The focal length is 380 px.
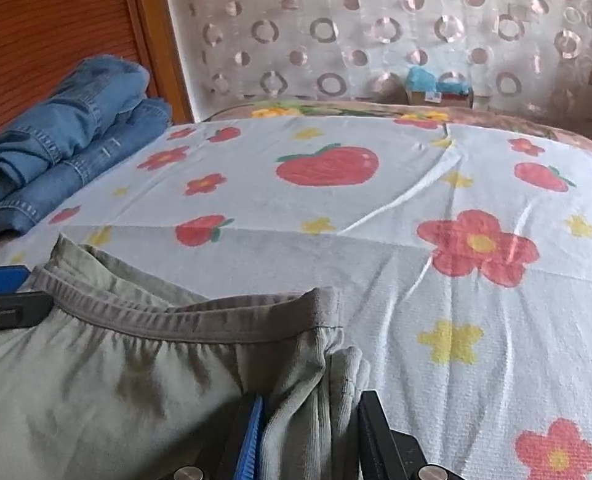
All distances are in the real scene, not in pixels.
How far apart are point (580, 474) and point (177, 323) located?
165 mm

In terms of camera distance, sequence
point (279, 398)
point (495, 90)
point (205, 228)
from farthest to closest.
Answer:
1. point (495, 90)
2. point (205, 228)
3. point (279, 398)

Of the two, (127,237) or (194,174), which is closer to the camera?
(127,237)

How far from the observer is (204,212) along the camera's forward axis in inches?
9.88

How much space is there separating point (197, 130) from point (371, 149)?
0.221 meters

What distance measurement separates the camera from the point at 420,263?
0.592ft

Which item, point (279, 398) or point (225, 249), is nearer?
point (279, 398)

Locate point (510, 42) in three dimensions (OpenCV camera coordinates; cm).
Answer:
(102.0, -103.3, 147.5)

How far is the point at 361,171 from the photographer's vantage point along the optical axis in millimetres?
272

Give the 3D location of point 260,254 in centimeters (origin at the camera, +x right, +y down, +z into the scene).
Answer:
(-1.9, 0.7, 20.2)

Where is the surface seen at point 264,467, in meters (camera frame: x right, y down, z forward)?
(-0.009, 0.061, 0.089)

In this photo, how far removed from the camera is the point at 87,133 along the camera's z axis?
1.103ft

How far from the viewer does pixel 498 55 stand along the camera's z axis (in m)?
1.546

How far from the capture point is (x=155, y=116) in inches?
16.93

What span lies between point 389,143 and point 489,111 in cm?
175.7

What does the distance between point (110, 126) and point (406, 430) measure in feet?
1.362

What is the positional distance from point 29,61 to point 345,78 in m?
1.558

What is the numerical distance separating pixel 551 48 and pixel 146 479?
2103mm

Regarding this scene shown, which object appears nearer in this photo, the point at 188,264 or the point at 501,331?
the point at 501,331

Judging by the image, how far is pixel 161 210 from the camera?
0.267 metres

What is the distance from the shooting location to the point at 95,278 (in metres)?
0.187

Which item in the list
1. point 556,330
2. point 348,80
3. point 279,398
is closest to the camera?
point 279,398

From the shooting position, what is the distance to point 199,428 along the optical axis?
0.372 feet
